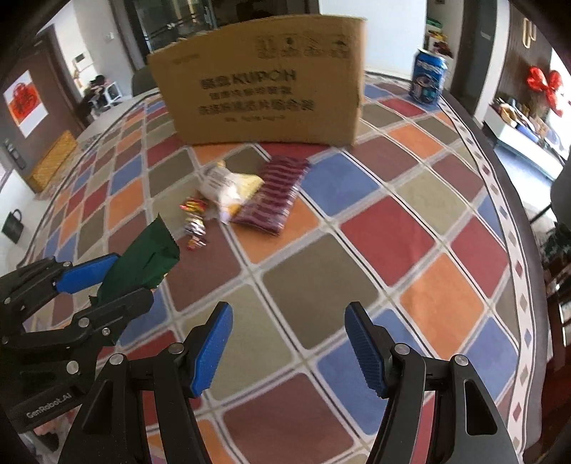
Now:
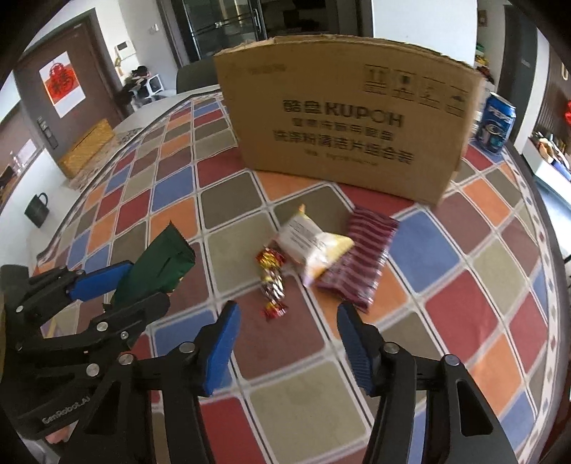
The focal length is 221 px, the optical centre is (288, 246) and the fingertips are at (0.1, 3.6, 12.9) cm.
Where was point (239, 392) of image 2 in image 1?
[173, 324]
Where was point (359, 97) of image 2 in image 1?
[256, 64]
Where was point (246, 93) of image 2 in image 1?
[173, 81]
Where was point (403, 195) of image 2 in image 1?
[317, 141]
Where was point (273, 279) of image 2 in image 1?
[192, 219]
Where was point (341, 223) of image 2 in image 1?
[258, 171]
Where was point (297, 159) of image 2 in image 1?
[221, 128]
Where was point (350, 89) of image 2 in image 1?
[248, 59]
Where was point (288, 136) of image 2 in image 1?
[210, 109]
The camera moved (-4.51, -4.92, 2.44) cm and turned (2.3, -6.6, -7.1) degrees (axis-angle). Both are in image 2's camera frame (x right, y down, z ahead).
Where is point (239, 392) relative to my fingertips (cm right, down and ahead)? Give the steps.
Same point in image 1: (173, 324)
Lens distortion: too large to triangulate
Depth ≈ 13.4 cm
Right of the camera ≈ -3.6 cm
Down from the camera ≈ 10.8 cm
Offset = (right, down, depth) - fingertips = (-3.6, 10.8, 13.4) - (0.1, 3.6, 12.9) = (-3.7, 7.2, 0.5) cm
Between the fingers? no
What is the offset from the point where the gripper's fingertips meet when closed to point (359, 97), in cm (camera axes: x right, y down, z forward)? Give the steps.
Same point in image 1: (256, 64)
Lens distortion: too large to triangulate
Depth ≈ 13.4 cm
Right of the camera ≈ 5.4 cm
Down from the camera ≈ -11.3 cm
Offset = (right, down, depth) - fingertips = (5.4, -11.3, 13.4) - (0.1, 3.6, 12.9) = (5.3, -14.9, 0.5) cm
Between the fingers? no
